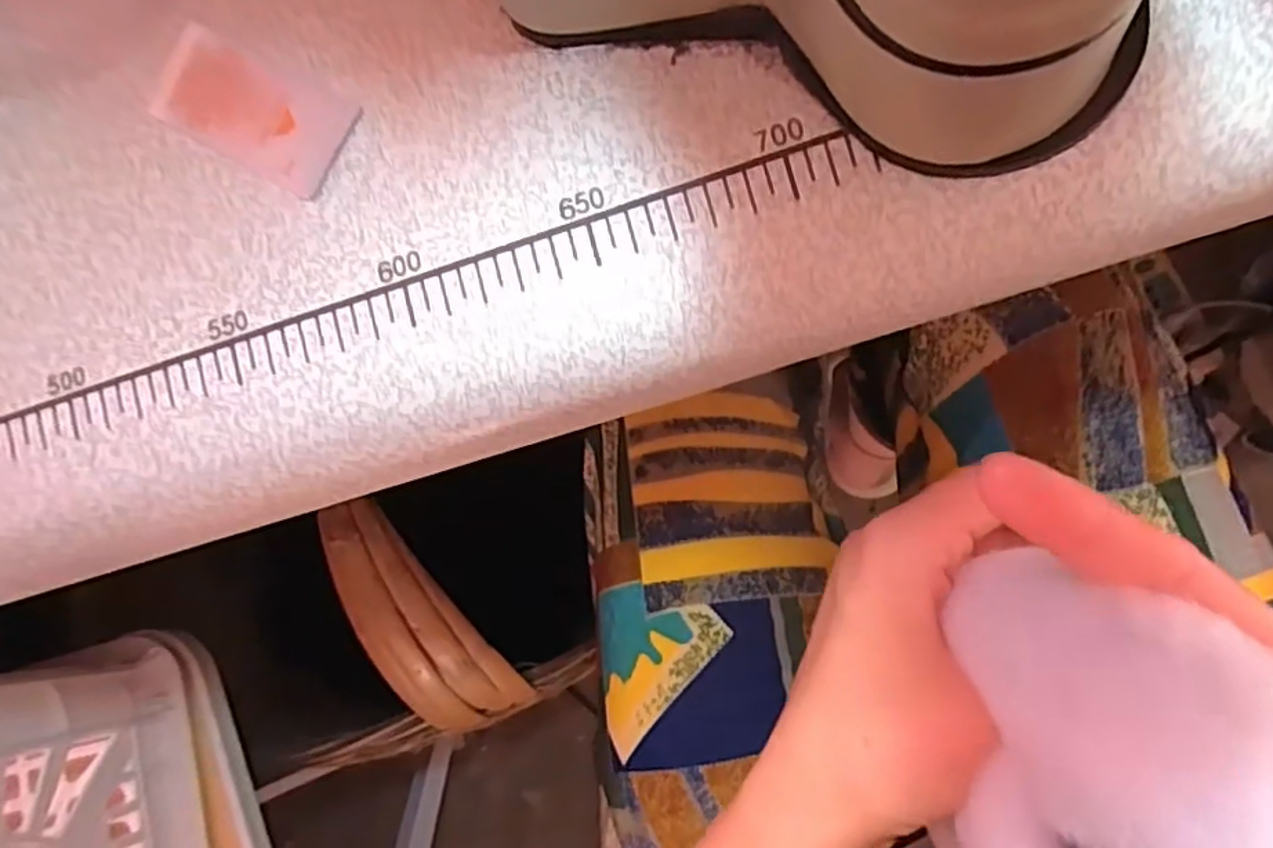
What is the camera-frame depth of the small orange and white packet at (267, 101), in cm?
20.6
